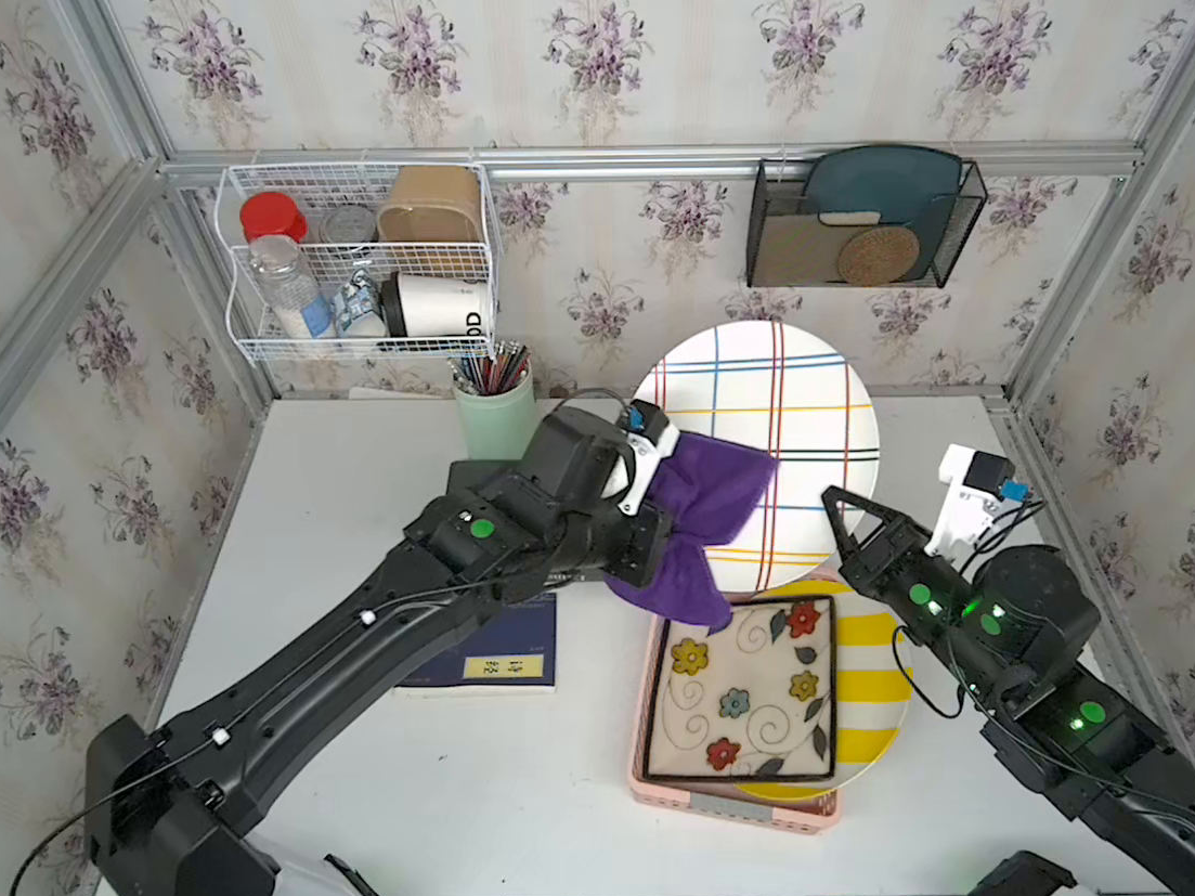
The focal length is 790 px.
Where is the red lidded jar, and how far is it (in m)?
(263, 215), 0.937 m
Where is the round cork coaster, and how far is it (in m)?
(873, 255), 0.988 m
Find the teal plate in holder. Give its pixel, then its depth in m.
(904, 185), 0.939 m
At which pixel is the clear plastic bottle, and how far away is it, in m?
(283, 291), 0.935 m
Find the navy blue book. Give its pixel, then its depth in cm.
(511, 648), 95.2 cm
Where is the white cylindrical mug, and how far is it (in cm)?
(414, 306), 96.0 cm
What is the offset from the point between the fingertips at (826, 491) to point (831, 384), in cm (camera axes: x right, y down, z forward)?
0.8, -9.4, 1.3
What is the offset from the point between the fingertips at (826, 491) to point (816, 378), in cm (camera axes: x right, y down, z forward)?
-0.4, -10.0, 1.7
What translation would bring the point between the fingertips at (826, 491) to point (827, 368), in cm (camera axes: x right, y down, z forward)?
0.4, -10.8, 1.3
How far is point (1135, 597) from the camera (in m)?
1.030
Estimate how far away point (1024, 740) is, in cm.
52.4
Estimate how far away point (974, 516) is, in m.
0.608
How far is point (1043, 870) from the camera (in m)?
0.670
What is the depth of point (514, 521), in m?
0.553
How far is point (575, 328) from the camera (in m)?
1.192
